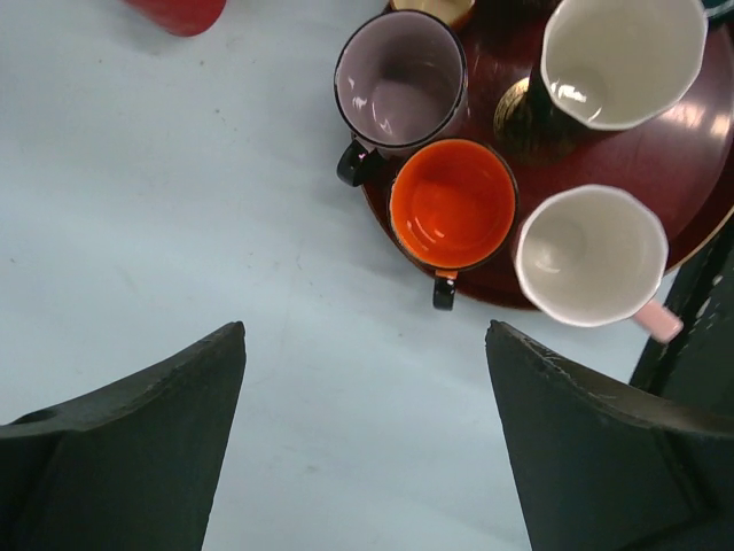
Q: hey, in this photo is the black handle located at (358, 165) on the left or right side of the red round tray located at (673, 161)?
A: Left
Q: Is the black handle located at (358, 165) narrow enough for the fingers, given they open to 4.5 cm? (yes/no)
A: Yes
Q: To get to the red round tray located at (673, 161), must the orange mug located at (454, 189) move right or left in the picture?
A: Right
